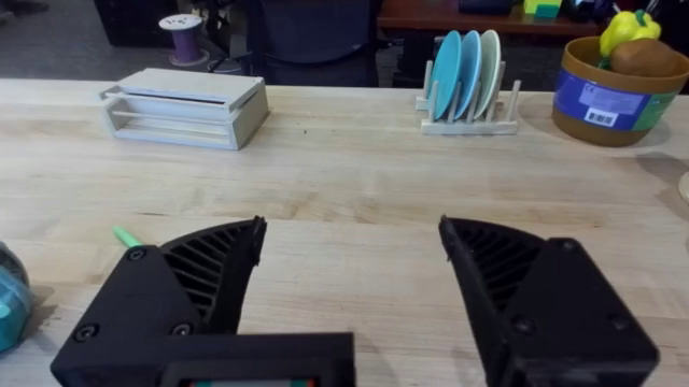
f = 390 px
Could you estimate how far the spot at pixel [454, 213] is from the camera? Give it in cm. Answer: 41.2 cm
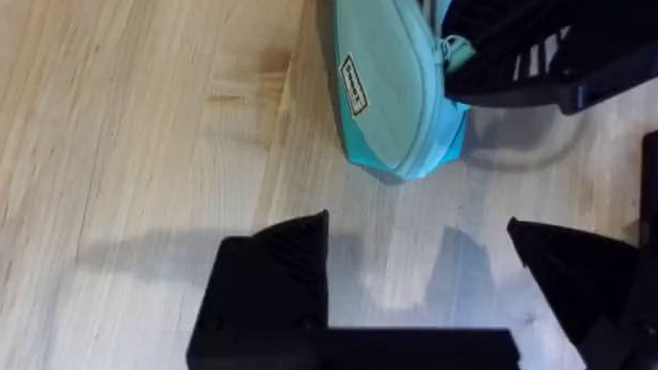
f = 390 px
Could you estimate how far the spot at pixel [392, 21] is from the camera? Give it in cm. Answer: 20.5 cm
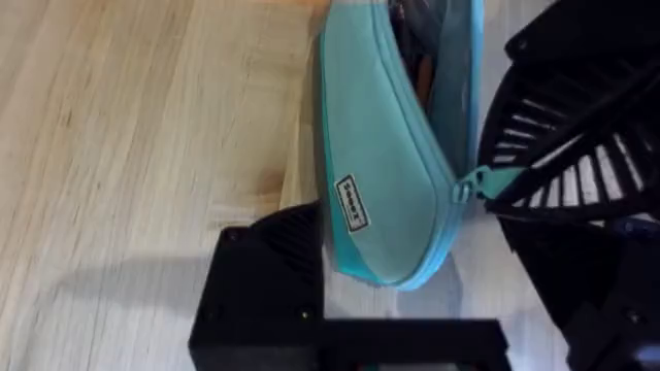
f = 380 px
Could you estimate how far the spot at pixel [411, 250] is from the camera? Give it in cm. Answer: 20.8 cm
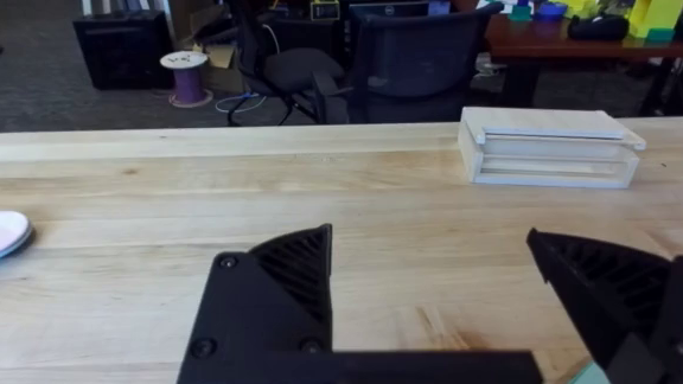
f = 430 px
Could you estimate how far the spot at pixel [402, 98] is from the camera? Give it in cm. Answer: 142.8 cm
